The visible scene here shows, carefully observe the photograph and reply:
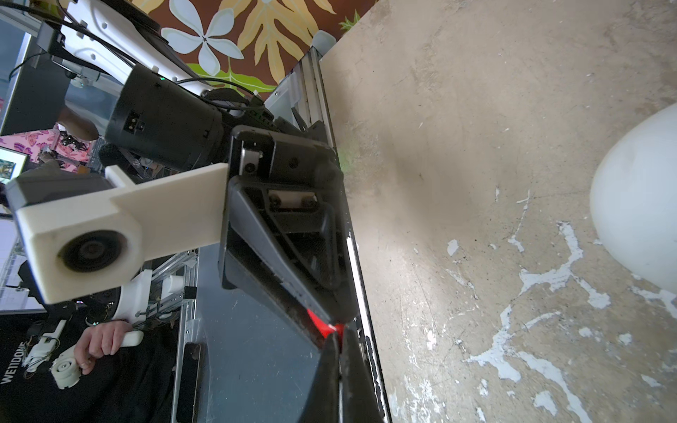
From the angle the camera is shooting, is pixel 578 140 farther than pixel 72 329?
No

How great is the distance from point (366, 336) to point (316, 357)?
92mm

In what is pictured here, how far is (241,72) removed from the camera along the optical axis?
1.845 feet

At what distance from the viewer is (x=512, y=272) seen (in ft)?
0.772

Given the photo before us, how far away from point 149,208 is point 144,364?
87.8 cm

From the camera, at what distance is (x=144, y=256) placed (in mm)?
118

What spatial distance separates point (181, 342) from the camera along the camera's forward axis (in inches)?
24.53

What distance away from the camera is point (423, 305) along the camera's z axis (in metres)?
0.280

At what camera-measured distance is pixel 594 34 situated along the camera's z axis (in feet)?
0.776

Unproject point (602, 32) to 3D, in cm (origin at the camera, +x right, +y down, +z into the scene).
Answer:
(26.1, -16.4, 23.3)

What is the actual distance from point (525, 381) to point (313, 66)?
1.936 feet

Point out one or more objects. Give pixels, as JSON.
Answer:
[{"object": "black shirt", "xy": [36, 395]}]

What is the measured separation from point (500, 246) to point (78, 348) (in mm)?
958

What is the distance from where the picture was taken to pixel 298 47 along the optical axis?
543 mm

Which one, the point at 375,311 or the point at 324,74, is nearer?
the point at 375,311

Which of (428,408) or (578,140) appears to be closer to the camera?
(578,140)

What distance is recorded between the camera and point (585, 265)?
0.205 meters

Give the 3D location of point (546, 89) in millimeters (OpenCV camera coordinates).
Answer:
(222, -120, 251)
